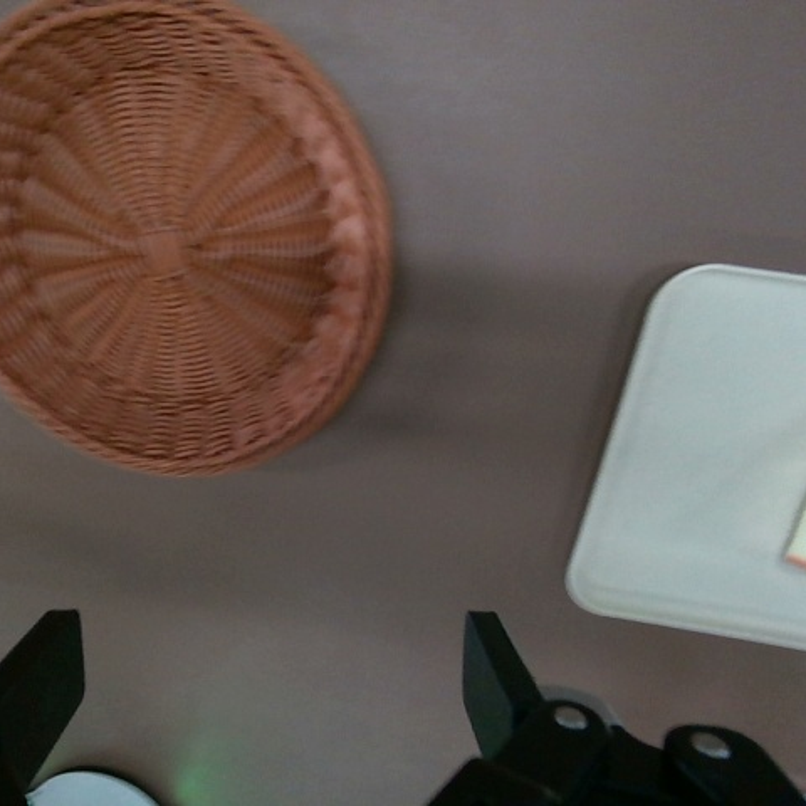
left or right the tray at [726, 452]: right
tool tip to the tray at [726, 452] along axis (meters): 0.28
